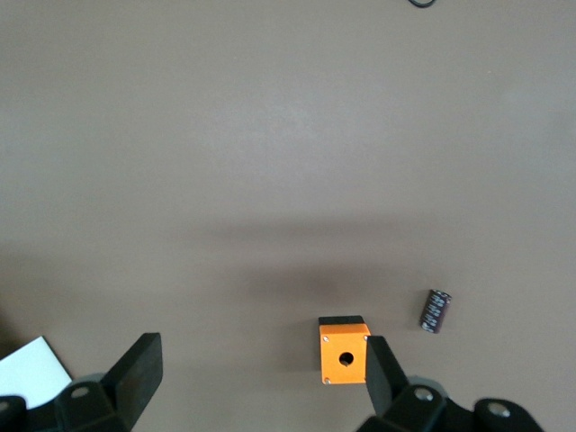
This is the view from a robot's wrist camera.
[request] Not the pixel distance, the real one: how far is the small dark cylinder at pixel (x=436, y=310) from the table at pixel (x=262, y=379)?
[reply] 12.0 inches
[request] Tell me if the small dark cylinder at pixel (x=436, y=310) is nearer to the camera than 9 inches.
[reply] Nope
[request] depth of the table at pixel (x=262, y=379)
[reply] 22.9 inches
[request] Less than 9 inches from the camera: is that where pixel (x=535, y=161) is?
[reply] Nope
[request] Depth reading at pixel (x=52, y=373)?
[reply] 21.9 inches
